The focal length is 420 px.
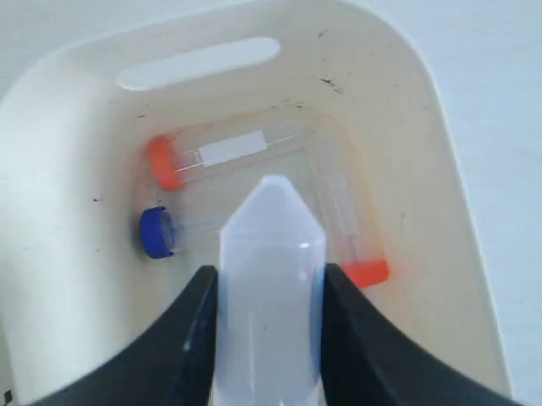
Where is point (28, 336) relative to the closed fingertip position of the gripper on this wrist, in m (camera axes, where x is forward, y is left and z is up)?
(0.050, 0.097, -0.029)

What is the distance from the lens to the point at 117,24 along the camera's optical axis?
0.979 ft

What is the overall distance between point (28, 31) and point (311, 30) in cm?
22.5

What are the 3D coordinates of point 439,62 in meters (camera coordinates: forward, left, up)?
(0.289, -0.117, 0.086)

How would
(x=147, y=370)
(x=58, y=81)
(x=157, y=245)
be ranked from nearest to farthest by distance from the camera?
(x=147, y=370) < (x=58, y=81) < (x=157, y=245)

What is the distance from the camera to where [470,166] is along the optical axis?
0.937ft

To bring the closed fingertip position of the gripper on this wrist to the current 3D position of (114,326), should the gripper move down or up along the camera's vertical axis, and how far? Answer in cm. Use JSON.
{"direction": "down", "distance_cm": 4.6}

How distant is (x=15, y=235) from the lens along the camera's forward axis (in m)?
0.17

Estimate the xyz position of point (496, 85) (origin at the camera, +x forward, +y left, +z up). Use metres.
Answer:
(0.287, -0.155, 0.069)

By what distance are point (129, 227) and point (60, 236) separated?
7.0 centimetres

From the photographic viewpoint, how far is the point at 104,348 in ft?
0.72

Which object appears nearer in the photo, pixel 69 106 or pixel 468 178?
pixel 69 106

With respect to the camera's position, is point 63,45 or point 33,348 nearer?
point 33,348

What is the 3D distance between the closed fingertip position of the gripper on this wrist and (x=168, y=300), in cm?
18.2

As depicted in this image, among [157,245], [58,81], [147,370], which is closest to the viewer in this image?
[147,370]

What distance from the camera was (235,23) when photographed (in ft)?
0.57

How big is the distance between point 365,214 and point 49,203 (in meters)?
0.18

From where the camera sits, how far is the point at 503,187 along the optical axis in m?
0.28

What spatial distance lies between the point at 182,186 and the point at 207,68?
10.1 cm

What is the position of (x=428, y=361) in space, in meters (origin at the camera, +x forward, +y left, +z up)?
(0.071, -0.027, -0.030)

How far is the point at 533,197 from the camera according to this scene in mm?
282

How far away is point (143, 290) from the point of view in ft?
0.90

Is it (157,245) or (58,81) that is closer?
(58,81)

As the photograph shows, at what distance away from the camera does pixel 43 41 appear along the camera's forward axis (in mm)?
301

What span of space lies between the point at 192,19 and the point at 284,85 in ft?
0.31

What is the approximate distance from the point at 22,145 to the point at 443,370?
0.17 meters

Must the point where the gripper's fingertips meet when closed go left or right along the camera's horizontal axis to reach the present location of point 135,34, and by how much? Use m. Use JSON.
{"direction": "left", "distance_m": 0.052}
